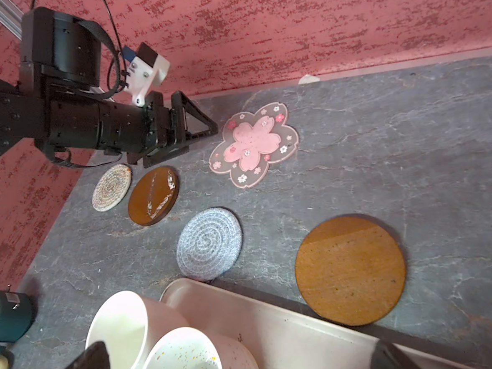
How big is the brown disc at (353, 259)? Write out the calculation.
Physical size ~ 10.7 cm
Edge pixels: (334, 320), (367, 219)
Size in pixels = sqrt((367 - 334)**2 + (320 - 219)**2) = 106 px
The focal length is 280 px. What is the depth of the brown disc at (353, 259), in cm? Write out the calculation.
Depth = focal length * physical size / size in pixels = 280 * 10.7 / 106 = 28.3 cm
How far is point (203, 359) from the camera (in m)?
0.32
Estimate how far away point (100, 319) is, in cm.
30.5
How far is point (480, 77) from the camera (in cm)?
33.2
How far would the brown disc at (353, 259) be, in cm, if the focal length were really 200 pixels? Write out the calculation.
Depth = focal length * physical size / size in pixels = 200 * 10.7 / 106 = 20.2 cm
